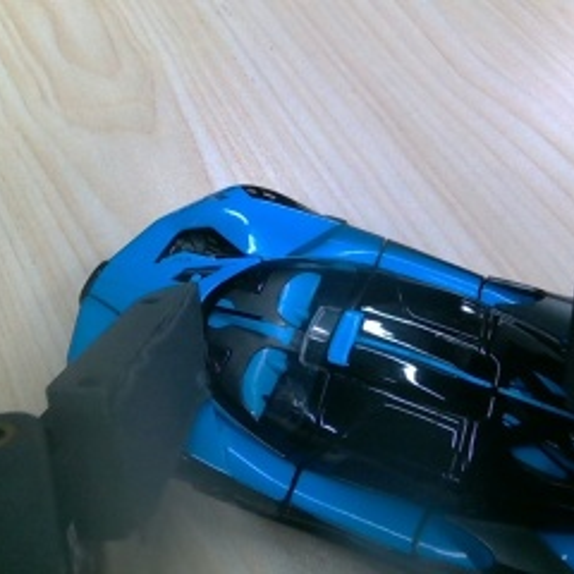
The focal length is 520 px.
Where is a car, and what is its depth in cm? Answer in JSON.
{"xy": [386, 426], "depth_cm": 9.7}
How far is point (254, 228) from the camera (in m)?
0.121
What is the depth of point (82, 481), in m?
0.061
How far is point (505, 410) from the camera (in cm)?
9.7
